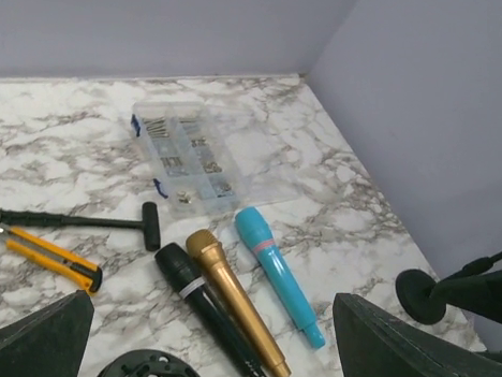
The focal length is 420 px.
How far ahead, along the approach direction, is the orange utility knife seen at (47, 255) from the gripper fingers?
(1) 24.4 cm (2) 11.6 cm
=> 1
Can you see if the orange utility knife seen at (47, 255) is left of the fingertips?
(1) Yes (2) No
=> 1
